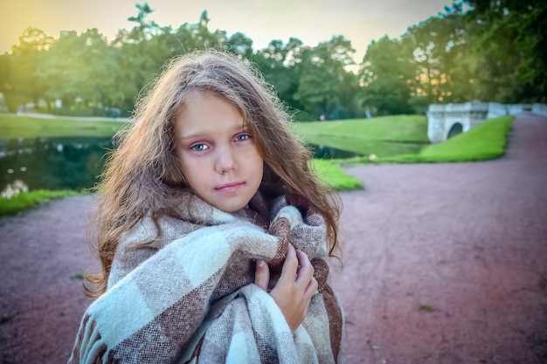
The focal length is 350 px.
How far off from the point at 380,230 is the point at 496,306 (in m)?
2.59

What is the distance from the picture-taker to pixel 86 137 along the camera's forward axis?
13.5m

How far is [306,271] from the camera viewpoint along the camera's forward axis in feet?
4.01

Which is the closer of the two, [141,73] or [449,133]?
[141,73]

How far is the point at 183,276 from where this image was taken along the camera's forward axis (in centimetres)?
93

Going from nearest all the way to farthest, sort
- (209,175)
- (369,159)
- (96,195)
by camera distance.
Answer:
1. (209,175)
2. (96,195)
3. (369,159)

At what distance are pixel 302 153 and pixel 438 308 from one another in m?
2.84

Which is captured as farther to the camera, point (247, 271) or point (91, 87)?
point (91, 87)

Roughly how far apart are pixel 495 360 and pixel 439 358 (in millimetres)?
438

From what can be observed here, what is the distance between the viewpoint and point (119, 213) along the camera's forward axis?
125 centimetres

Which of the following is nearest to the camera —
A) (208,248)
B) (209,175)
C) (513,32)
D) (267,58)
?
(208,248)

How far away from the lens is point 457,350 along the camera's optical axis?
115 inches

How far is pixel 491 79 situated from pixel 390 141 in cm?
940

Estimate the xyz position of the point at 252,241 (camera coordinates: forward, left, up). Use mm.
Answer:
(1057, 64, -179)

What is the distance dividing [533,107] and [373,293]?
86.8 feet

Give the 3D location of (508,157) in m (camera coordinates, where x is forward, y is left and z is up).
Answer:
(12.70, -8.53, 0.89)

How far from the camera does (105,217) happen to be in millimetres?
1330

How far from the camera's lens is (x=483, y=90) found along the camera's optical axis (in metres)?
28.8

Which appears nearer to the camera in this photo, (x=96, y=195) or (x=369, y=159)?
(x=96, y=195)

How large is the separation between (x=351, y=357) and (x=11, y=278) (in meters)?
3.94

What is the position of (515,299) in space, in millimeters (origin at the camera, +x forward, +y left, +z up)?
(3641, -2516, -1224)

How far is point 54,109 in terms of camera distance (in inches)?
356

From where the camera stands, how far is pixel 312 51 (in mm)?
39656
